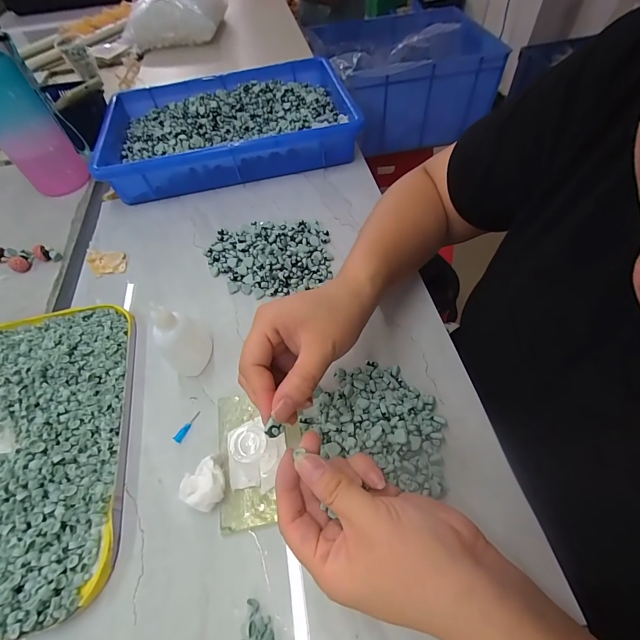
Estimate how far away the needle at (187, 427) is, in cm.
29.7
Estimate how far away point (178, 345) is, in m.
0.285
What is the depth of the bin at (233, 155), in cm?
53.6
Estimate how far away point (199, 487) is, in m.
0.249
